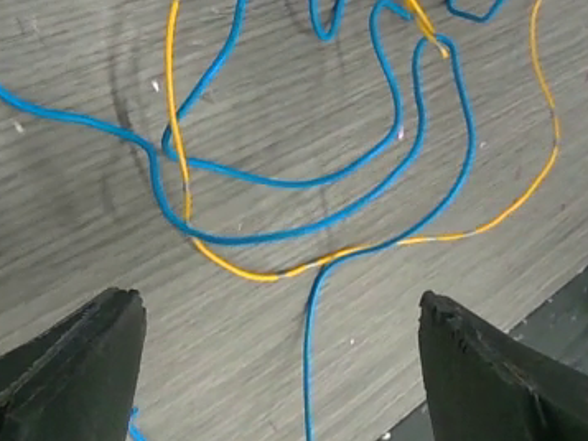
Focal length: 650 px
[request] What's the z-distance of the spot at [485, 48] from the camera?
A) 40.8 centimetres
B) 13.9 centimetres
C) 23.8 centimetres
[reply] C
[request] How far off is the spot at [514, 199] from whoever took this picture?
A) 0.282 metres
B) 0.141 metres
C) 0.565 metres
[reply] A
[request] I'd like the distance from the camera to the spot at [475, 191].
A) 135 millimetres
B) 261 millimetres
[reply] B
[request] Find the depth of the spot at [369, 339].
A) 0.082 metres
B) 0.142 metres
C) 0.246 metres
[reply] C
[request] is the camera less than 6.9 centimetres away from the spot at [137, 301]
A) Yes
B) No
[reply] B
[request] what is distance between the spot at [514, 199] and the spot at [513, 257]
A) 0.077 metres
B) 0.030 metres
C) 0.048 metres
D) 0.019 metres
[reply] B
